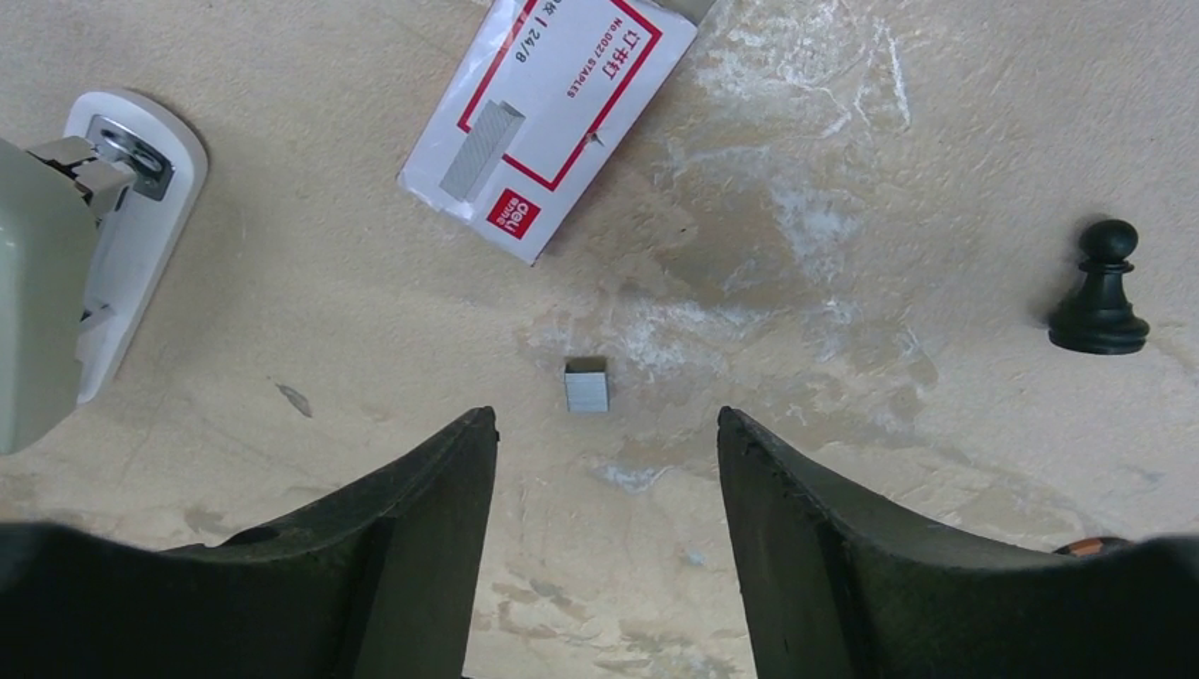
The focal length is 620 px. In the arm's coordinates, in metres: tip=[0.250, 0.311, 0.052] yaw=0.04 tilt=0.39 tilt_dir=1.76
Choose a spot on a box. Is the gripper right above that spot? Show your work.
Box: pixel (567, 64)
Where the gripper would land: (612, 375)
Gap right in the image ≈ -0.009 m
Gap up in the image ≈ 0.086 m
Image right, in the arm's axes = (cos(yaw), sin(yaw)) = (cos(0.04), sin(0.04)) = (0.999, 0.040)
Image up, in the arm's axes = (-sin(yaw), cos(yaw)) = (-0.040, 0.999)
Move = gap right · image right + gap up · image up = -0.009 · (0.999, 0.040) + 0.086 · (-0.040, 0.999) = (-0.012, 0.086) m
Goal = tip + move = (0.250, 0.311) + (-0.012, 0.086) = (0.238, 0.397) m
Distance to move = √((-0.012)² + 0.086²) = 0.087 m
Lined up (within 0.02 m)? 0.087 ≥ 0.02, so no
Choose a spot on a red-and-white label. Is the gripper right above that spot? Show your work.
Red-and-white label: pixel (513, 212)
Where the gripper would land: (612, 375)
Gap right in the image ≈ -0.024 m
Gap up in the image ≈ 0.053 m
Image right, in the arm's axes = (cos(yaw), sin(yaw)) = (cos(0.04), sin(0.04)) = (0.999, 0.040)
Image up, in the arm's axes = (-sin(yaw), cos(yaw)) = (-0.040, 0.999)
Move = gap right · image right + gap up · image up = -0.024 · (0.999, 0.040) + 0.053 · (-0.040, 0.999) = (-0.026, 0.052) m
Goal = tip + move = (0.250, 0.311) + (-0.026, 0.052) = (0.224, 0.363) m
Distance to move = √((-0.026)² + 0.052²) = 0.058 m
Lined up (within 0.02 m)? 0.058 ≥ 0.02, so no
